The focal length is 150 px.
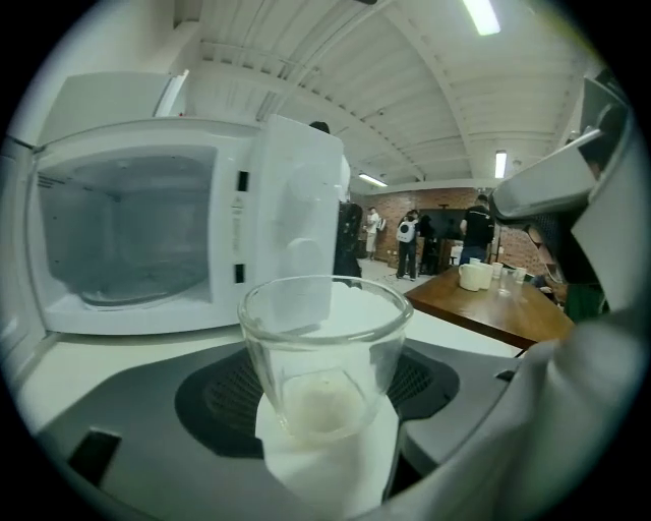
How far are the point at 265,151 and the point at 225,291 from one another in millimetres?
152

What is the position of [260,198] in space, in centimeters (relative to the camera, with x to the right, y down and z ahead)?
(-5.9, -5.7, 12.9)

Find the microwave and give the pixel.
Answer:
[132,230]

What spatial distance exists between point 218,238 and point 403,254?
341.4 cm

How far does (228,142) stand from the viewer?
0.406ft

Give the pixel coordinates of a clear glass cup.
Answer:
(327,352)

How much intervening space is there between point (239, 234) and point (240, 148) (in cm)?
9.4

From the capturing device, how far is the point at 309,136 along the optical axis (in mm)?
138

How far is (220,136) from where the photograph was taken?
11.8 cm

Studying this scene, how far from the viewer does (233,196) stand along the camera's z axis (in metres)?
0.139

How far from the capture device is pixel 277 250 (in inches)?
5.71

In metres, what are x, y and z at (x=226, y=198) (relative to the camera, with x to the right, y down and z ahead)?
(-0.103, -0.064, 0.137)

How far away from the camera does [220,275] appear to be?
0.149 metres

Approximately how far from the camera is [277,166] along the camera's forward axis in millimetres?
129

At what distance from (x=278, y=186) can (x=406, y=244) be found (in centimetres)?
336.0

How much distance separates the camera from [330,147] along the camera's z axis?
0.503ft
